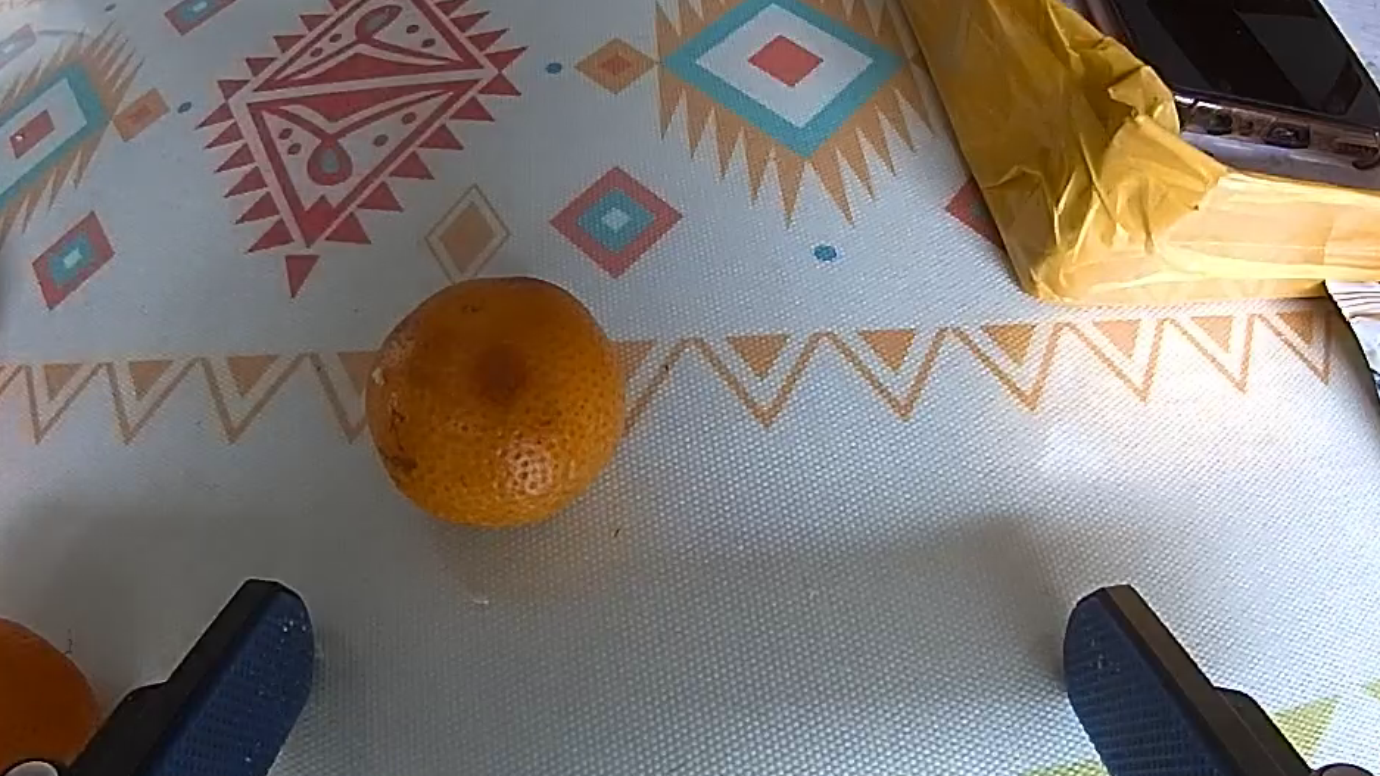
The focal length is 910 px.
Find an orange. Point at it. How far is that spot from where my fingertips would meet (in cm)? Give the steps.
Where the fingertips would meet: at (694, 579), depth: about 12.9 cm
Orange: at (492, 393), depth: about 10.1 cm
Forward = object depth - fingertip depth = 10.1 - 12.9 = -2.8 cm
Right of the fingertips: about -2.3 cm
Down from the fingertips: about -2.9 cm
Straight-line distance = sqrt(forward^2 + right^2 + down^2) = sqrt((-2.8)^2 + (-2.3)^2 + (-2.9)^2) = 4.6 cm
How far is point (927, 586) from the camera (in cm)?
11.7
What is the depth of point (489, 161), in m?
0.165
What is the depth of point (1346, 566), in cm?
11.4
